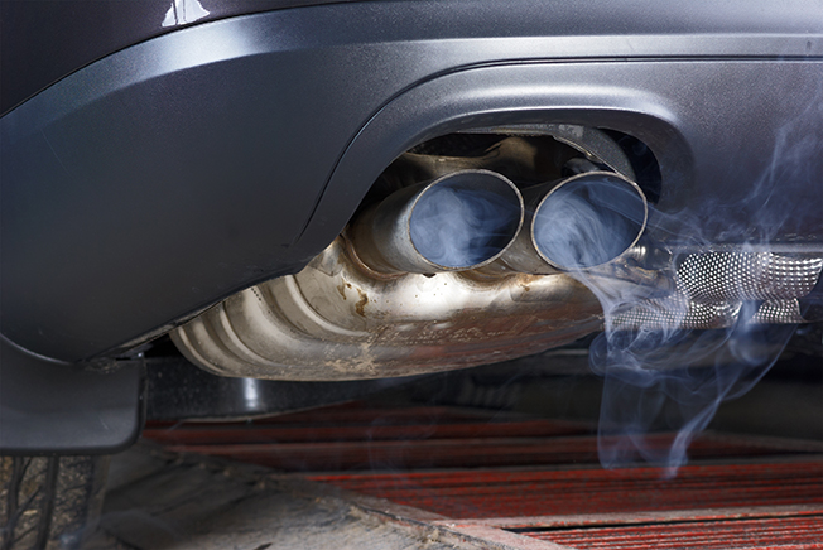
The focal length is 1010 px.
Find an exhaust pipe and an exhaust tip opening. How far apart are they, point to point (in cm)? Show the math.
Exhaust pipe: pixel (439, 225), depth ≈ 64.7 cm
Exhaust tip opening: pixel (588, 221), depth ≈ 65.9 cm
Offset in the image plane ≈ 9.8 cm
Depth offset = 65.9 − 64.7 = 1.2 cm
Straight-line distance = √(offset in the image plane² + depth offset²) = √(9.8² + 1.2²) = 9.9 cm
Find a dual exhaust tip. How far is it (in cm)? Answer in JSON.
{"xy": [501, 223], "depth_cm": 64.2}
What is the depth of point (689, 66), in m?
0.596
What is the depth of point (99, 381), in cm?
76.9
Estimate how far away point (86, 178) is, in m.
0.630
